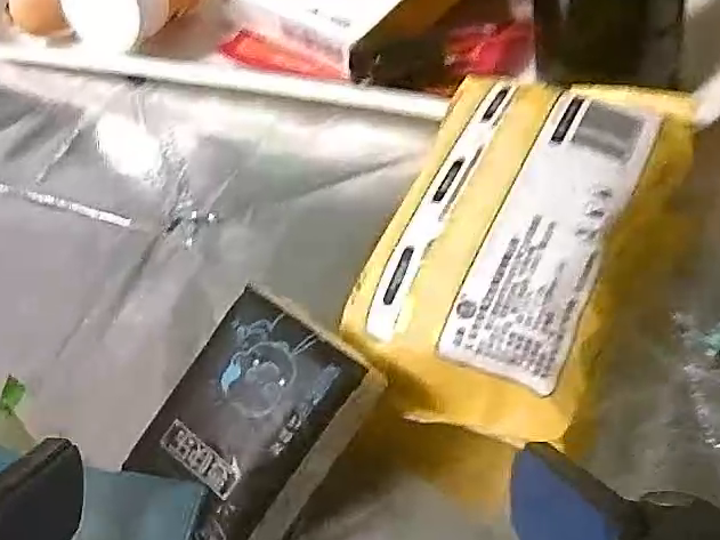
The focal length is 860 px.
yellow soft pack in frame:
yes
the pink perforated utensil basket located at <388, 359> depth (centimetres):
pink perforated utensil basket not found
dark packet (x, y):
<260, 421>
